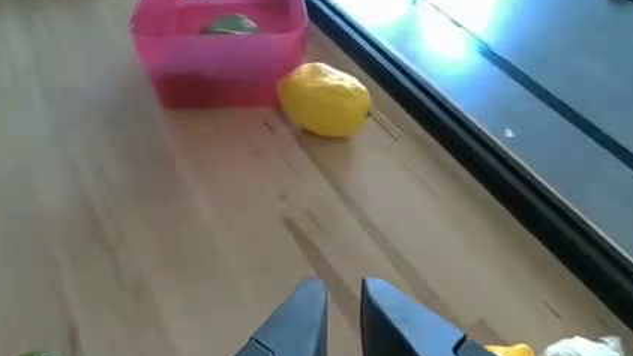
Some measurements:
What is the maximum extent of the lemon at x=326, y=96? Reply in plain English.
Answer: I'd put the lemon at x=326, y=96 at 67 mm.
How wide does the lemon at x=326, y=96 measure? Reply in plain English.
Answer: 47 mm, roughly.
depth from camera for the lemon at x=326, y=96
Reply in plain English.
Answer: It's roughly 340 mm from the lens.
